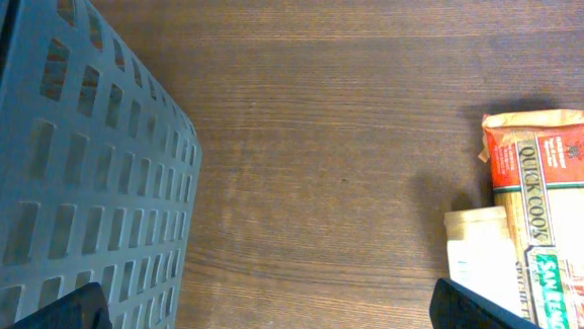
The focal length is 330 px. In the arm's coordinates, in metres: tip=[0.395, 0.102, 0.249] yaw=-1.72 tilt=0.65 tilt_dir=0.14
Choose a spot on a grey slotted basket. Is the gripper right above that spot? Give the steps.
Grey slotted basket: pixel (78, 195)
Spot straight below the gripper: (322, 254)
Error right in the image: about -0.114 m
Error up in the image: about 0.038 m
Image right, in the arm's axes = (cos(yaw), sin(yaw)) = (cos(-1.72), sin(-1.72)) = (-0.149, -0.989)
Image up, in the arm's axes = (-sin(yaw), cos(yaw)) = (0.989, -0.149)
Move = error right * image right + error up * image up = -0.114 * (-0.149, -0.989) + 0.038 * (0.989, -0.149) = (0.055, 0.107) m
Goal = tip + move = (0.395, 0.102) + (0.055, 0.107) = (0.450, 0.209) m
Distance to move = sqrt(0.055^2 + 0.107^2) = 0.120 m
Lined up (within 0.02 m)? 0.120 >= 0.02, so no
